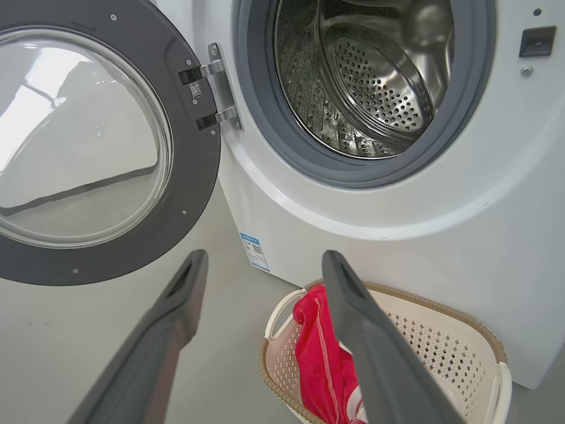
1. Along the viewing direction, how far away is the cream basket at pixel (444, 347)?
About 18.2 inches.
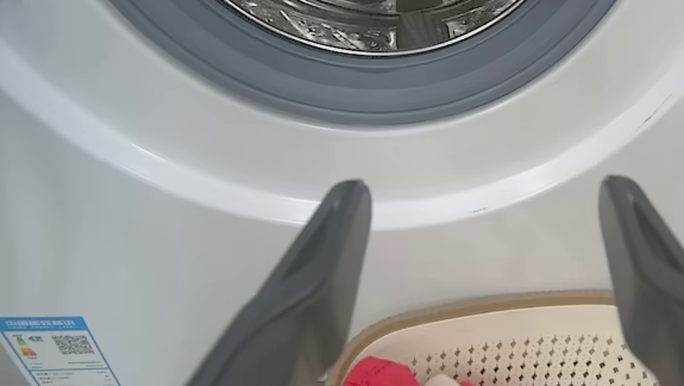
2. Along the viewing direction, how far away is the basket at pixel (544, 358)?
About 20.6 inches.
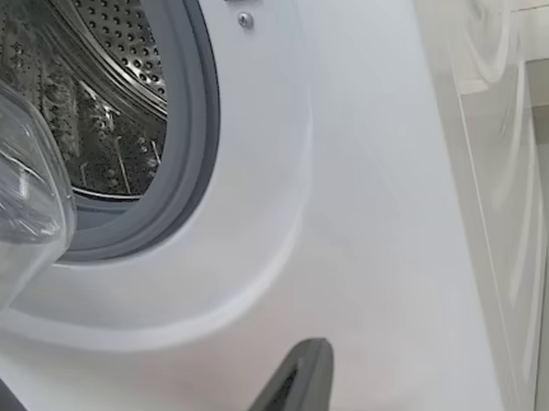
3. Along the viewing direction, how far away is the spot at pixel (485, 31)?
About 20.5 inches.
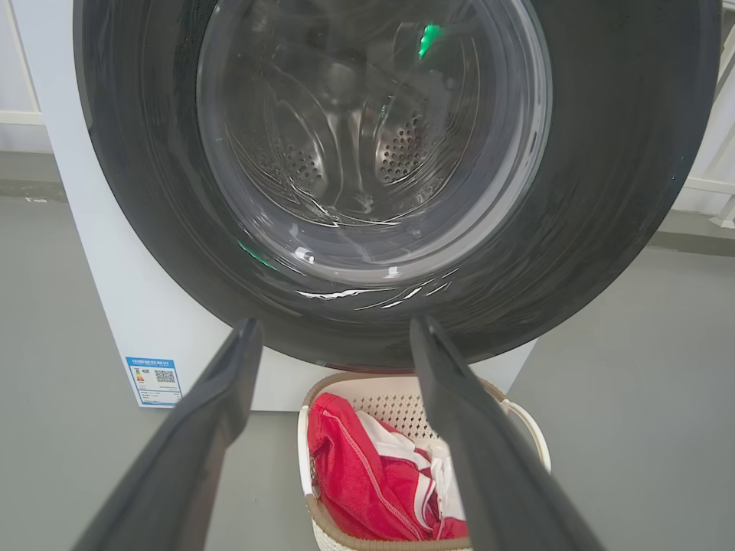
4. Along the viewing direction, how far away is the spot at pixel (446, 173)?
About 17.5 inches.
